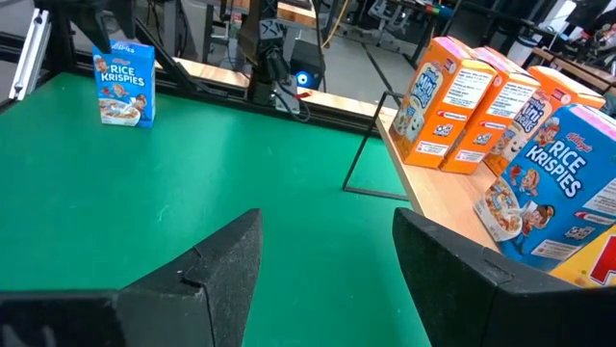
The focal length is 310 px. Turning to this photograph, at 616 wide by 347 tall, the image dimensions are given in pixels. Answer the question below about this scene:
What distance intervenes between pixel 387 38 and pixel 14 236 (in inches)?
198.54

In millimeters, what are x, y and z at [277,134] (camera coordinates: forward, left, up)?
(605, 57, 75)

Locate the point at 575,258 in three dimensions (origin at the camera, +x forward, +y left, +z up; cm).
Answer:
(21.3, -18.3, -5.8)

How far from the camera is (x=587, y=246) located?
8.17 inches

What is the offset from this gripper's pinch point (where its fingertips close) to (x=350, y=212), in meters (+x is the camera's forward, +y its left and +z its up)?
(0.382, -0.057, -0.042)

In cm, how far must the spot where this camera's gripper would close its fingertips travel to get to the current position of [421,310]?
3.6

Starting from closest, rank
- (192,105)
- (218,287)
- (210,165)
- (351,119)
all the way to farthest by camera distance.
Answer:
(218,287), (210,165), (192,105), (351,119)

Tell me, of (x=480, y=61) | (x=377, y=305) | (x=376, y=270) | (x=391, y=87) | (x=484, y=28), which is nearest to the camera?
(x=480, y=61)

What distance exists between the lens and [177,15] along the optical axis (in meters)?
1.548

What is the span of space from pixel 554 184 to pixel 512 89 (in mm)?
106

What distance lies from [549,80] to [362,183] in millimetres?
298

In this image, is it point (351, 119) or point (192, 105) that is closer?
point (192, 105)

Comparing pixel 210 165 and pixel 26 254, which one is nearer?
pixel 26 254

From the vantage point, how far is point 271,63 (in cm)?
57.8

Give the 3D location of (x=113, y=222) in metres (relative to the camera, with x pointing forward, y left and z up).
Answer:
(0.364, 0.227, -0.056)

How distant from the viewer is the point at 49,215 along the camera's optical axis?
1.144ft

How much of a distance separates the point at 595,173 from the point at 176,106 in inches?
23.34

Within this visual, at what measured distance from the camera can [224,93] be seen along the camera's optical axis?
2.086 feet

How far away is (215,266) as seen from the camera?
0.066 metres

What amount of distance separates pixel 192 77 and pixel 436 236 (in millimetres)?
620

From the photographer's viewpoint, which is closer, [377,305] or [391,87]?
[377,305]

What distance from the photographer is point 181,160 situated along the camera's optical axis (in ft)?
1.563

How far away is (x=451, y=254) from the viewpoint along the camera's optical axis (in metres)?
0.074

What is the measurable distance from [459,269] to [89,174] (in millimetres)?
464

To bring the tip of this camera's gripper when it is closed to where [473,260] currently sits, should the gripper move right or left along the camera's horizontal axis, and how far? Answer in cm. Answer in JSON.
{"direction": "right", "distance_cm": 2.6}

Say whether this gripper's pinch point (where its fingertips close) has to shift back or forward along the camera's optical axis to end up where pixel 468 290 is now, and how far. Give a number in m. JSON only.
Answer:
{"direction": "back", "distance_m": 0.040}

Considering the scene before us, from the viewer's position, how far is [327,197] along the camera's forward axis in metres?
0.505
